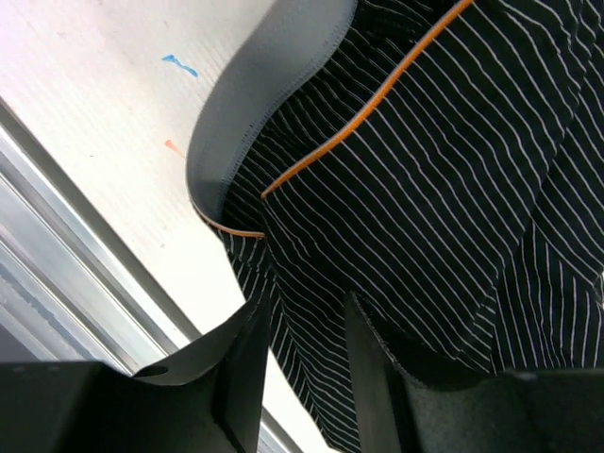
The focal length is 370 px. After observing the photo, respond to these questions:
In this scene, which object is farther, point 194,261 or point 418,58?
point 194,261

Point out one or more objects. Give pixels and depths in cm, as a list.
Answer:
- rail (58, 255): 19.9 cm
- striped cloth (424, 160): 15.3 cm
- folded grey waistband (226, 122): 16.5 cm

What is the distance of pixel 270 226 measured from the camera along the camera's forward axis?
0.530 ft

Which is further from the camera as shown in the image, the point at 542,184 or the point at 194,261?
the point at 194,261

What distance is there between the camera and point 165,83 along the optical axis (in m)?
0.167

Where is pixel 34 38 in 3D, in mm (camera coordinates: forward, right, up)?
(162, -122, 86)

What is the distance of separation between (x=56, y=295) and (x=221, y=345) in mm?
171

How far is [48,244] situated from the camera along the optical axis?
19.7 cm

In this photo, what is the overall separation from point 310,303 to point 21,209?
0.158 metres

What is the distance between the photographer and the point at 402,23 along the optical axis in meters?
0.141

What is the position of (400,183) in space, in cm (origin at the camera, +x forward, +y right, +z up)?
(15.4, 3.8, 2.0)

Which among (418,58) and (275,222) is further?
(275,222)

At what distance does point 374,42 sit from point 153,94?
10.1 cm

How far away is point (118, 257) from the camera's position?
20.0 cm

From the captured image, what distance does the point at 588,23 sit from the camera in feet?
0.443

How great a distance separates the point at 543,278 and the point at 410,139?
101 mm

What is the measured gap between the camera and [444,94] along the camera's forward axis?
146mm

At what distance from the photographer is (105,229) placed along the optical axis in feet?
0.640
